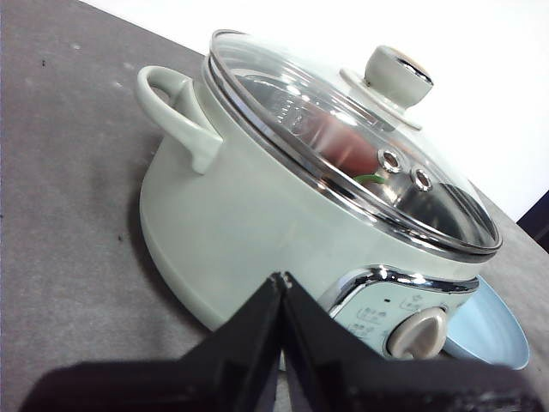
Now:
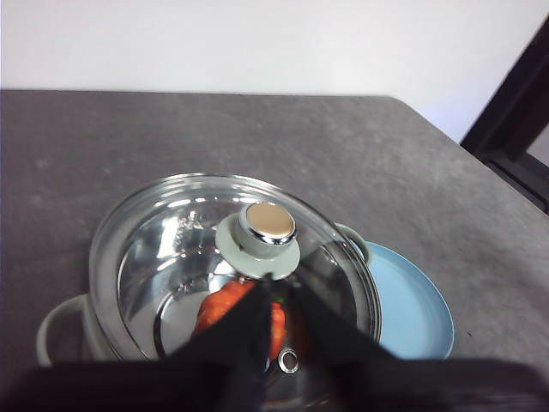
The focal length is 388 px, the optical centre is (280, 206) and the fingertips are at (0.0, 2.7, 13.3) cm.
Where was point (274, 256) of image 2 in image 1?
[408, 101]
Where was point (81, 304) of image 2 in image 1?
[184, 83]
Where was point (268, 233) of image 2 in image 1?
[411, 65]
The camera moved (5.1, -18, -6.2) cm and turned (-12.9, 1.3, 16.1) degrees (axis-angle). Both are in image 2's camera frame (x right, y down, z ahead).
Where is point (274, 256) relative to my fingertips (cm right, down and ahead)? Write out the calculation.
Match in image 1: (408, 101)
Lens distortion: small
With the camera's turn undone = (408, 101) rotated by (12.9, -1.3, -16.1) degrees = (361, -33)
Disparity in y = -33 - 256 = -289 px
Pixels from centre = -33 - 206 = -239 px
Depth = (focal length * move down - pixels from centre * move ahead) / disparity = (388 * (-18) - (-239) * (-6.2)) / (-289) = (-6984 - 1481.8) / (-289) = -8465.8 / (-289) = 29.3 cm
Right of the camera = (x - centre x) * depth / focal length = (274 - 280) * 29.3 / 388 = -0.5 cm
Down from the camera = (y - centre y) * depth / focal length = (256 - 206) * 29.3 / 388 = 3.8 cm
From the fingertips = (right, down, depth) - fingertips = (-0.5, 3.8, 29.3) - (0.0, 2.7, 13.3) = (-0.5, 1.1, 16.0) cm
Would the fingertips close on that exact spot? no
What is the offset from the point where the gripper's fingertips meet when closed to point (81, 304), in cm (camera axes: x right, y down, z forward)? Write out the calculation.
Match in image 1: (184, 83)
Lens distortion: small
With the camera's turn undone = (184, 83) rotated by (12.9, -1.3, -16.1) degrees = (118, 15)
Disparity in y = 15 - 304 = -289 px
Pixels from centre = 15 - 206 = -191 px
Depth = (focal length * move down - pixels from centre * move ahead) / disparity = (388 * (-18) - (-191) * (-6.2)) / (-289) = (-6984 - 1184.2) / (-289) = -8168.2 / (-289) = 28.3 cm
Right of the camera: about -14.4 cm
Down from the camera: about 7.0 cm
From the fingertips = (right, down, depth) - fingertips = (-14.4, 7.0, 28.3) - (0.0, 2.7, 13.3) = (-14.4, 4.3, 15.0) cm
Would the fingertips close on that exact spot? no
